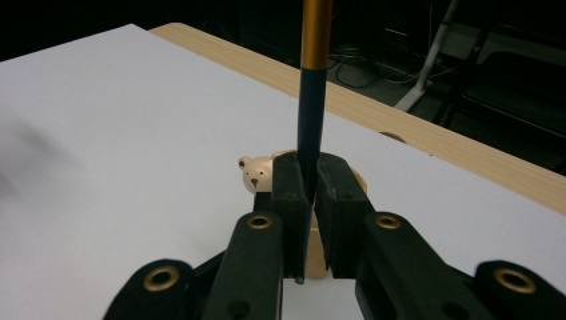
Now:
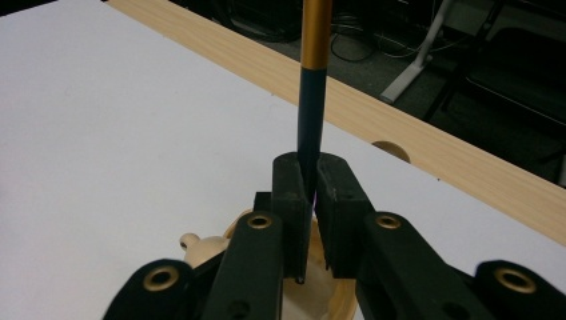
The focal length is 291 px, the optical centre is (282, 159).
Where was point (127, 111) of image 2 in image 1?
[172, 108]
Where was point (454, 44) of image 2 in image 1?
[452, 70]
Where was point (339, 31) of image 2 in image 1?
[343, 60]
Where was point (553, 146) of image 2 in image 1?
[555, 162]
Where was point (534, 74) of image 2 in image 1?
[524, 90]
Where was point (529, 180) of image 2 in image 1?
[510, 161]
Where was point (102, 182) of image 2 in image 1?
[156, 158]
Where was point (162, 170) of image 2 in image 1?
[203, 149]
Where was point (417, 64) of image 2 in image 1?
[417, 89]
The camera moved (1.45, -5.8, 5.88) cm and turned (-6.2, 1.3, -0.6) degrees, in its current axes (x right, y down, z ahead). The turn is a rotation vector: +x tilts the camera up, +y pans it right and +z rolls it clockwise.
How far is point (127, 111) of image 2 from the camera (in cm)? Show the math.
Same point in image 1: (172, 108)
Lens distortion: small
Corrected for the turn = (172, 108) rotated by (6.2, -1.3, 0.6) degrees = (162, 73)
Parallax in y = 73 - 111 = -38 px
Pixels from centre = 73 - 159 = -86 px
Depth = (focal length * move down - pixels from centre * move ahead) / parallax = (291 * (-5.8) - (-86) * 5.88) / (-38) = (-1687.8 - (-505.68)) / (-38) = -1182.12 / (-38) = 31.1 cm
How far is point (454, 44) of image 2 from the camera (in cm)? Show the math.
Same point in image 1: (452, 70)
Lens distortion: small
Corrected for the turn = (452, 70) rotated by (6.2, -1.3, 0.6) degrees = (451, 38)
Parallax in y = 38 - 44 = -6 px, too small to triangulate
Estimated depth: about 151.6 cm
